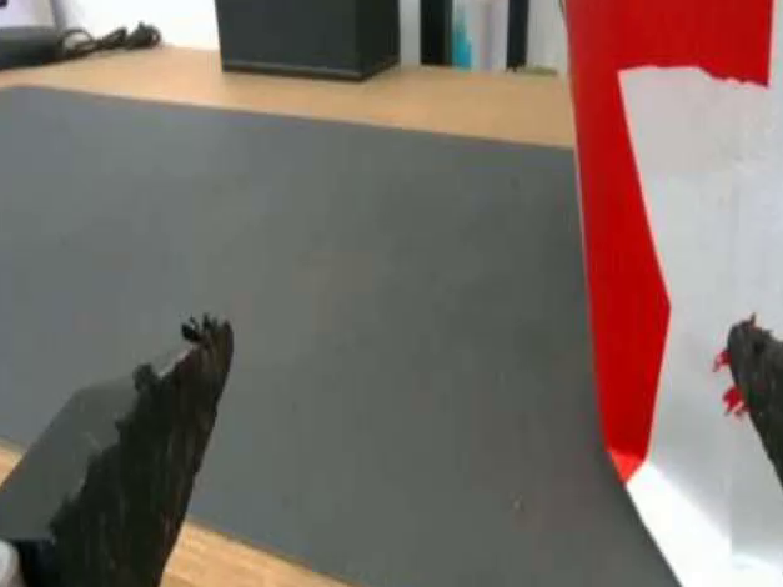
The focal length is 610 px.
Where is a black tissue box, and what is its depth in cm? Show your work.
Location: (289, 19)
Endpoints: (217, 20), (397, 20)
Apparent span = 397 - 217 = 180 px
Physical span ≈ 22.7 cm
Distance = focal length × physical span / apparent span = 610 × 22.7 / 180 = 76.9 cm
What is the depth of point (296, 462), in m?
0.242
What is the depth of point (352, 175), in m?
0.482
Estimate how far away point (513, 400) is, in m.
0.270
